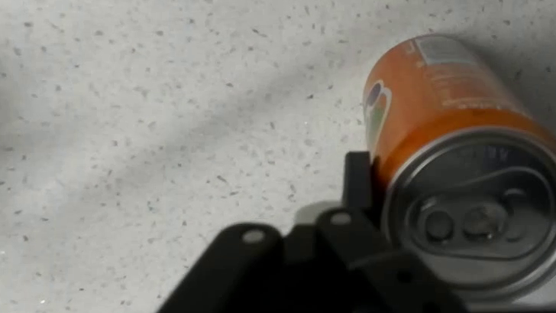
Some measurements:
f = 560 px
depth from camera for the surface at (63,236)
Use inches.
11.1 inches

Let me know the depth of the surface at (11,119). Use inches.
10.2 inches

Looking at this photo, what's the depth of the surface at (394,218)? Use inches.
5.7 inches

